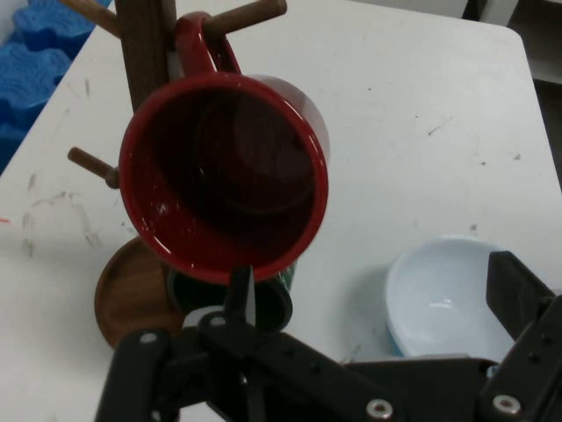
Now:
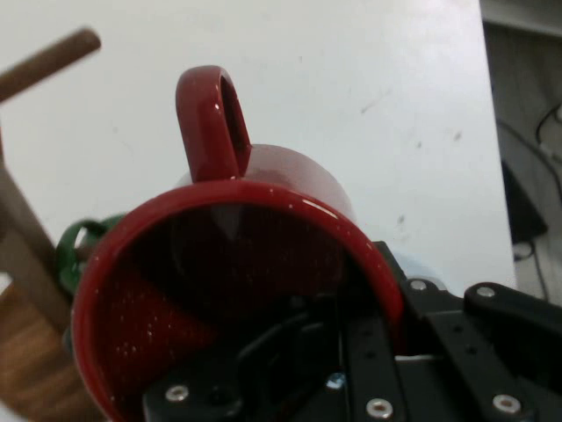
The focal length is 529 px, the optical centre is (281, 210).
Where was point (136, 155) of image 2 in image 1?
hidden
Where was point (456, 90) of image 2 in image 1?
[511, 119]
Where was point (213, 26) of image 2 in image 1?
[292, 62]
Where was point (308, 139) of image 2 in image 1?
[383, 155]
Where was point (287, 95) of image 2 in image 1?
[361, 119]
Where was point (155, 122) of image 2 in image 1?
hidden
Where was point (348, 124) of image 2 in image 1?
[417, 144]
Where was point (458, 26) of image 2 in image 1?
[508, 67]
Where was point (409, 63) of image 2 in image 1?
[467, 96]
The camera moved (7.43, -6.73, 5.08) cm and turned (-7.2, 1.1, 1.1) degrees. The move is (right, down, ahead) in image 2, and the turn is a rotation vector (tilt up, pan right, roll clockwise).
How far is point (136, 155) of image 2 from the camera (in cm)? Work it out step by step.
In image 1: hidden, so can't triangulate
Depth by eye ~ 50.8 cm
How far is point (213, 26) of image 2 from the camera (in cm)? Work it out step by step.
In image 1: (292, 62)
Lens distortion: small
Without the rotation = (292, 62) rotated by (7.2, -1.1, -1.1) degrees = (278, -13)
Parallax in x = 278 - 213 = 65 px
Pixels from centre = 278 - 281 = -3 px
Depth = (focal length * move right - pixels from centre * move ahead) / parallax = (529 * 7.43 - (-3) * 5.08) / 65 = (3930.47 - (-15.24)) / 65 = 3945.71 / 65 = 60.7 cm
